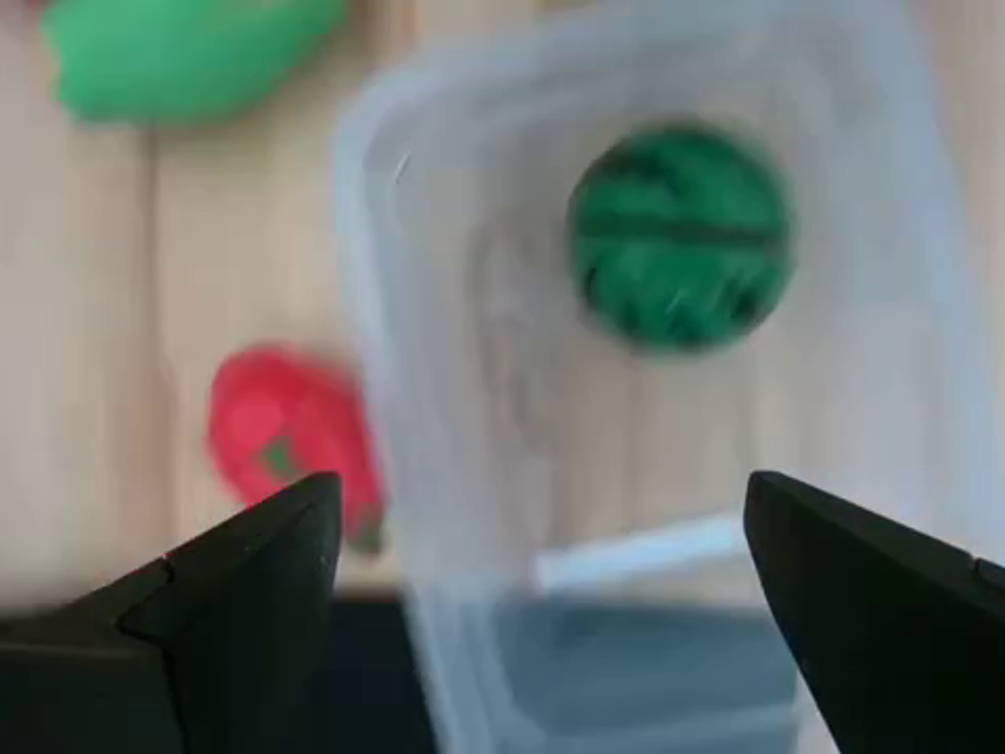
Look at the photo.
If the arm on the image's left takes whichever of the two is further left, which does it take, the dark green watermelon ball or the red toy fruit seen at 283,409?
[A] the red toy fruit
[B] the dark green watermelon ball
[A]
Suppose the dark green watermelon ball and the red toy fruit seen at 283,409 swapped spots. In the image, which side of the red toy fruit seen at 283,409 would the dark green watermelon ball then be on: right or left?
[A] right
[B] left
[B]
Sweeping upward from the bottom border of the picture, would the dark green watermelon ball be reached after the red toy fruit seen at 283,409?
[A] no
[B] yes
[B]
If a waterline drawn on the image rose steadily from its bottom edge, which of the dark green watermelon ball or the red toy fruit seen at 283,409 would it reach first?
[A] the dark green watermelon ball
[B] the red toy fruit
[B]
